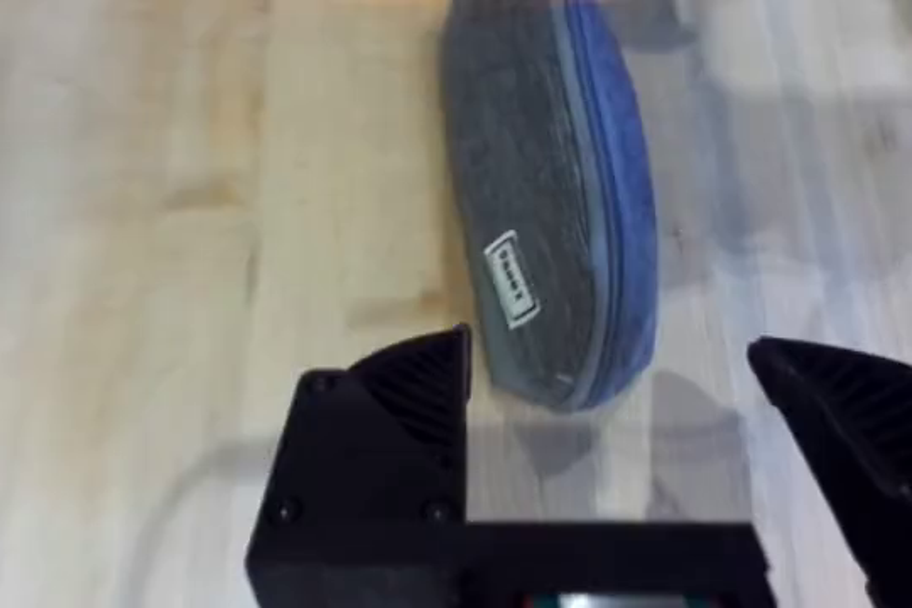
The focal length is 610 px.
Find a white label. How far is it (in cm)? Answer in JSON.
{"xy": [519, 301], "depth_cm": 24.5}
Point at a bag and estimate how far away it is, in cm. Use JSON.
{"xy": [549, 157], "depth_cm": 22.2}
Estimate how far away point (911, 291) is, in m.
0.314
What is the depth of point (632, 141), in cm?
21.4
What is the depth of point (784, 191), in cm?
32.6
